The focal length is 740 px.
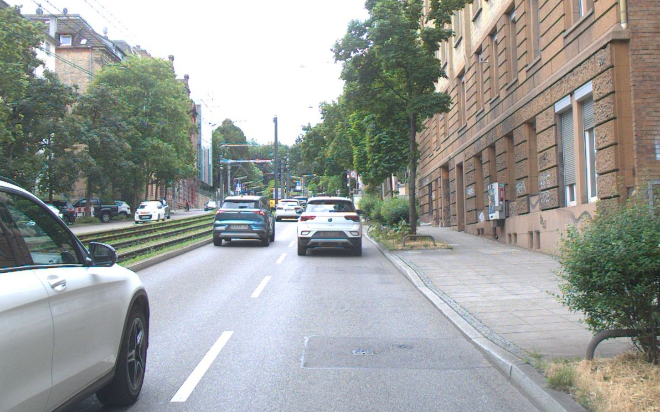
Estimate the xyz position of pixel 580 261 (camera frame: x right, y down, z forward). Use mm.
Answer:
(1905, 401, 5572)

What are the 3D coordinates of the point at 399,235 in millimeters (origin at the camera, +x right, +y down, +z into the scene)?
(1995, 800, 21216)

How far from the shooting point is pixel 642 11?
516 inches

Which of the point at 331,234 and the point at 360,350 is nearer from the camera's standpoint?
the point at 360,350

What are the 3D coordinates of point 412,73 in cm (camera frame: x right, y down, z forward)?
(235, -359, 2074)

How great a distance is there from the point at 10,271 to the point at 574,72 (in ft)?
44.4

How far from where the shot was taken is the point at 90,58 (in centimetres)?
7675

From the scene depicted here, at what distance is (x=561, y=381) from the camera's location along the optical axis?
5.46 metres

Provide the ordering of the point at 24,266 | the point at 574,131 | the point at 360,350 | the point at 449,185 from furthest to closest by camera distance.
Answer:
the point at 449,185, the point at 574,131, the point at 360,350, the point at 24,266

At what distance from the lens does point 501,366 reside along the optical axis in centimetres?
697

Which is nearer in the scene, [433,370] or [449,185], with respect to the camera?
[433,370]

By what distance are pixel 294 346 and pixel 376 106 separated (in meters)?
15.6

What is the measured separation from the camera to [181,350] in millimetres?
7510

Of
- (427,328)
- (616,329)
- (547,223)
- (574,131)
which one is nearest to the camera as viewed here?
(616,329)

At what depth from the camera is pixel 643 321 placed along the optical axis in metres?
5.68

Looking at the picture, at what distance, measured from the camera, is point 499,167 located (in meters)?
22.0

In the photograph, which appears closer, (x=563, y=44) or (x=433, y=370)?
(x=433, y=370)

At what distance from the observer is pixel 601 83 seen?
1380 cm

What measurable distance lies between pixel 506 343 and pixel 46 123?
143ft

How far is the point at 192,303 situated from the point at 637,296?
700 cm

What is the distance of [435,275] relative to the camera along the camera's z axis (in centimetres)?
1389

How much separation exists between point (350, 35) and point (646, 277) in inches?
585

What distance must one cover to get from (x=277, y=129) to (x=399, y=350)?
6632 centimetres
